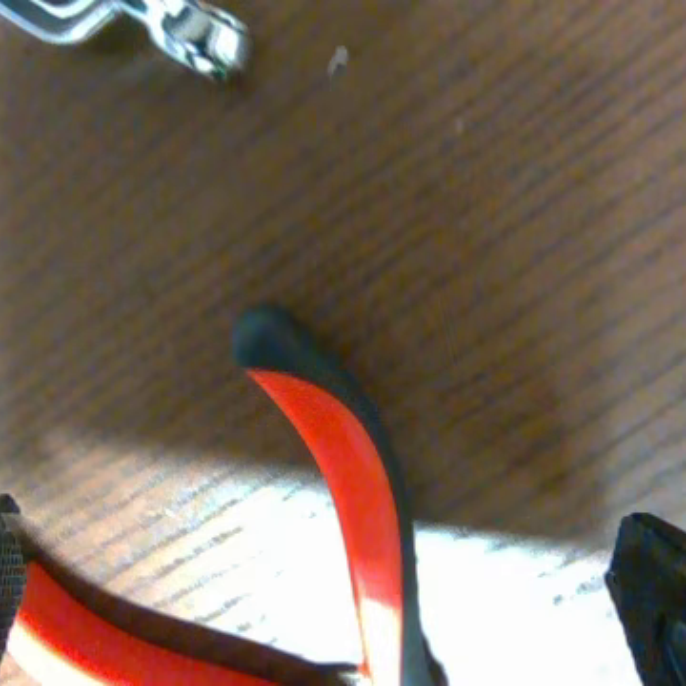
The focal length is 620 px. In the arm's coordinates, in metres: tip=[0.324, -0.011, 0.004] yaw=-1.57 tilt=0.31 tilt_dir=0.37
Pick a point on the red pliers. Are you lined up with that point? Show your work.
Red pliers: pixel (69, 646)
Going straight down, the gripper lands at: (321, 517)
Offset right in the image ≈ -0.047 m
Offset up in the image ≈ -0.027 m
Image right, in the arm's axes = (cos(yaw), sin(yaw)) = (cos(-1.57), sin(-1.57)) = (0.001, -1.000)
Image up, in the arm's axes = (-sin(yaw), cos(yaw)) = (1.000, 0.001)
Move = offset right × image right + offset up × image up = -0.047 × (0.001, -1.000) + (-0.027) × (1.000, 0.001) = (-0.027, 0.047) m
Goal = tip + move = (0.324, -0.011) + (-0.027, 0.047) = (0.297, 0.036) m
Distance to move = √((-0.027)² + 0.047²) = 0.054 m
Lined up (within 0.02 m)? 0.054 ≥ 0.02, so no
